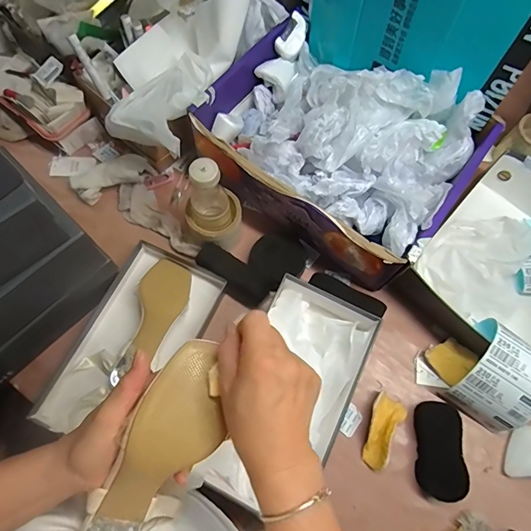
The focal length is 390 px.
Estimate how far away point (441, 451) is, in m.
0.552
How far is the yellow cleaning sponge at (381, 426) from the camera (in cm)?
57.3
